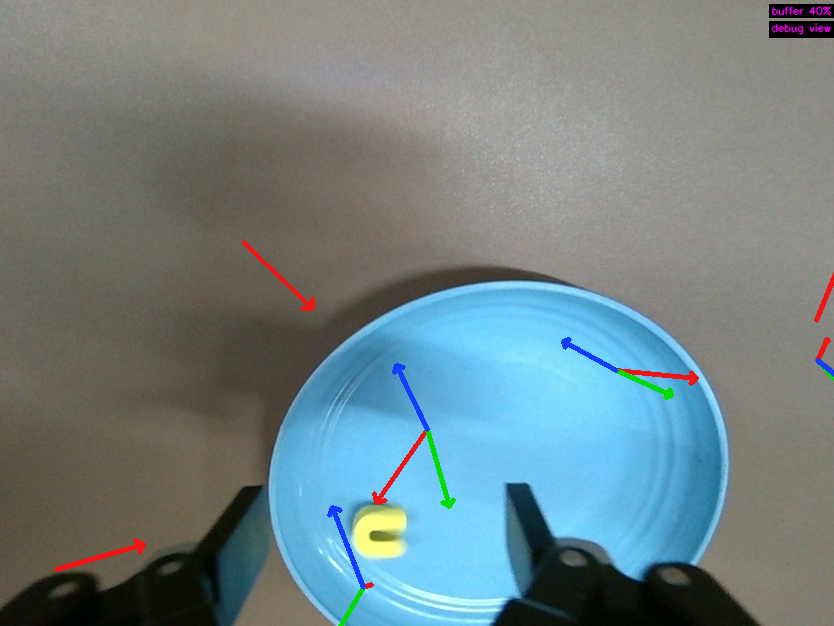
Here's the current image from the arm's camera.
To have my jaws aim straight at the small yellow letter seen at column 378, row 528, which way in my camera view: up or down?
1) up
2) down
2
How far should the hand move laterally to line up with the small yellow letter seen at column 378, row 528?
0.8 centimeters left.
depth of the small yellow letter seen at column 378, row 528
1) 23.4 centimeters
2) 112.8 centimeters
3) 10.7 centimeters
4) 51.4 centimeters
1
